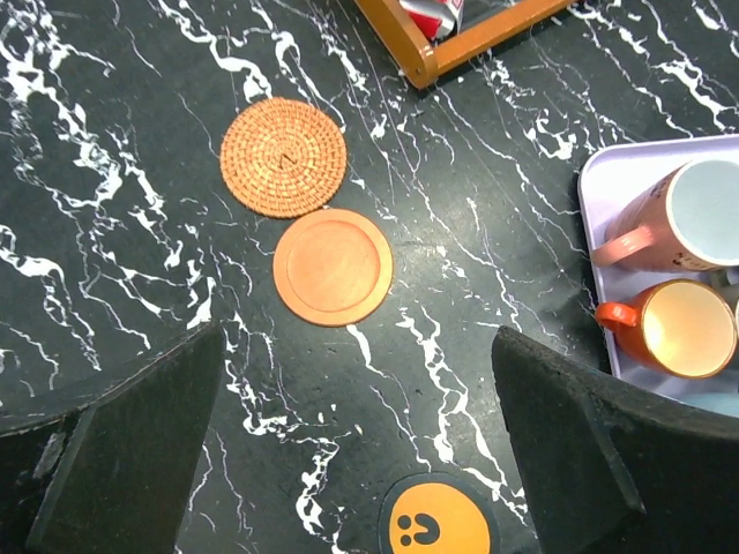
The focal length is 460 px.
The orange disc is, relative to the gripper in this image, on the left.
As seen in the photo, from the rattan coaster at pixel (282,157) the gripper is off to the right.
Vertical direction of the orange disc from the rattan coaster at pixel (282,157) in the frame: down
